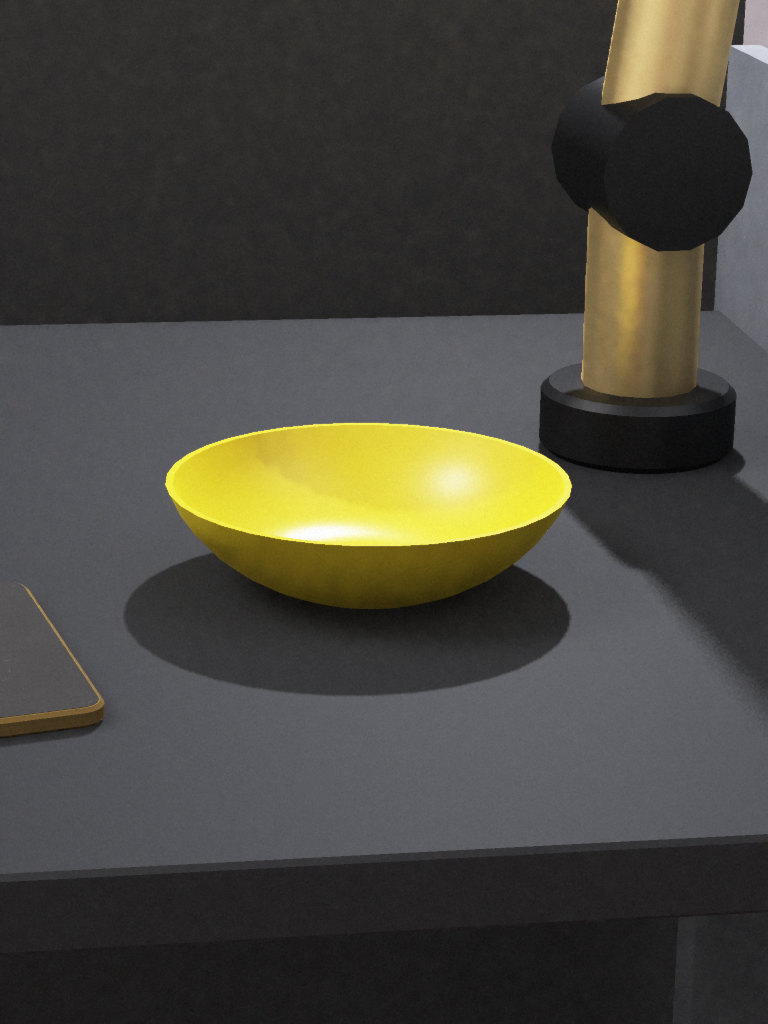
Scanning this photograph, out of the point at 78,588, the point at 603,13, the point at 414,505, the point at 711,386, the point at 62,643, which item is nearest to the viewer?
the point at 62,643

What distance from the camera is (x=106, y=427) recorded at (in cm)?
129.7

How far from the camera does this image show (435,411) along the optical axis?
52.58 inches

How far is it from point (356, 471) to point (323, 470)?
15mm

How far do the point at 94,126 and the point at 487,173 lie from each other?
0.824 feet

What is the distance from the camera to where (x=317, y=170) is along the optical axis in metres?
1.551

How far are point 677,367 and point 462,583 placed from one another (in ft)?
0.874

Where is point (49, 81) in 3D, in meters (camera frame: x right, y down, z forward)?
(-0.206, -0.265, 1.510)

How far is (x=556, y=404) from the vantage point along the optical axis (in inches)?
48.97

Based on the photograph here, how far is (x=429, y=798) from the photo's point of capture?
865 millimetres

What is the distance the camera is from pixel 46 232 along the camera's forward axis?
1539 mm

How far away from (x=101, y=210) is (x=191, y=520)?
21.83 inches

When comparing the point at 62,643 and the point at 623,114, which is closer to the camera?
the point at 62,643

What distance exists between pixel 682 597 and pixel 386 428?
17.1 centimetres

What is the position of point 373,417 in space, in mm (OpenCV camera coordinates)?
(-6, -51, 1323)

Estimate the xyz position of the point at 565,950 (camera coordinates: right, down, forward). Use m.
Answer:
(0.130, 0.314, 1.754)

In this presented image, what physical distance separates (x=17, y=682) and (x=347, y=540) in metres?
0.222

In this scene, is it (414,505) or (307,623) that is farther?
(414,505)

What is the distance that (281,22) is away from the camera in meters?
1.519

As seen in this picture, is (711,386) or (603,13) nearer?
(711,386)

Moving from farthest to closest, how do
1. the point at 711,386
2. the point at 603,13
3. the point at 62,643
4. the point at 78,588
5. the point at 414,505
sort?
1. the point at 603,13
2. the point at 711,386
3. the point at 414,505
4. the point at 78,588
5. the point at 62,643

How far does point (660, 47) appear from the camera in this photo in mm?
1186

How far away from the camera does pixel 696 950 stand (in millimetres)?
1672
